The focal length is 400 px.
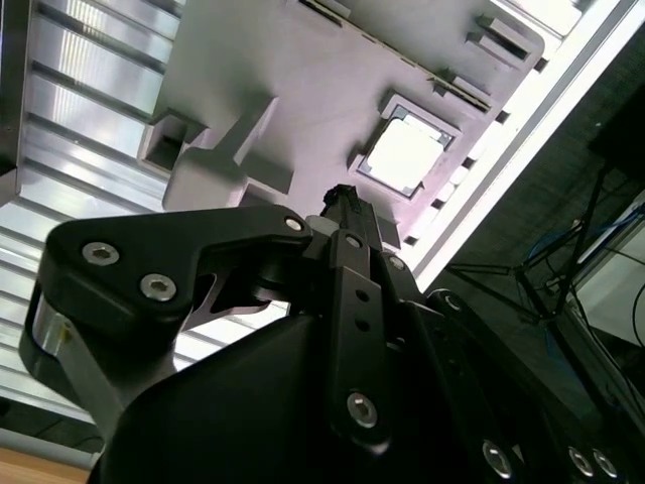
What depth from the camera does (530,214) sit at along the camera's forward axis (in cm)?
125.7

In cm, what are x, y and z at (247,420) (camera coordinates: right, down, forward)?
(-1.2, 2.9, 6.2)

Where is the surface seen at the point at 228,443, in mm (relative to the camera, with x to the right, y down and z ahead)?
(-14, 30, 58)

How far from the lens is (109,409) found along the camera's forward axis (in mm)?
67

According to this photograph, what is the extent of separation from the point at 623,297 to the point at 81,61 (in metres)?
1.520

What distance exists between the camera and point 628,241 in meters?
1.139

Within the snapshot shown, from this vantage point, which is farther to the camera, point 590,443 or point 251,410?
point 590,443

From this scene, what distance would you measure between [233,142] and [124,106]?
0.156m

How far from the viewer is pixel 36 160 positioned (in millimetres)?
318

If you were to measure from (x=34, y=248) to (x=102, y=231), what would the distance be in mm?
358

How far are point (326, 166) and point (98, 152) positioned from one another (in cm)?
18.1

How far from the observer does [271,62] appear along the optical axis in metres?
0.268

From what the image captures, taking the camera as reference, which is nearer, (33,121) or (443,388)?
(443,388)

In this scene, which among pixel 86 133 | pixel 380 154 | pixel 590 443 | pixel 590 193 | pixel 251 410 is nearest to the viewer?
pixel 251 410

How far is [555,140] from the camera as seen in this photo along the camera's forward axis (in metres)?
1.131

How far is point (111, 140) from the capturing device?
30.8 centimetres

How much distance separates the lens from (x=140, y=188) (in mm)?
328

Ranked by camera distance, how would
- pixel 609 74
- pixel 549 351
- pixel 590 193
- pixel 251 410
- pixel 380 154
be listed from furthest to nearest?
pixel 549 351, pixel 590 193, pixel 609 74, pixel 380 154, pixel 251 410

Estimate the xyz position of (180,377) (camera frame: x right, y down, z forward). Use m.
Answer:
(-0.023, 0.023, 0.065)

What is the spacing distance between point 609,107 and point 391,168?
3.681 feet

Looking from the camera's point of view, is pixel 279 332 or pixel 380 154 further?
pixel 380 154

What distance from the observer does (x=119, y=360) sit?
71mm

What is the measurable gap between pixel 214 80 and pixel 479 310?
4.567 ft
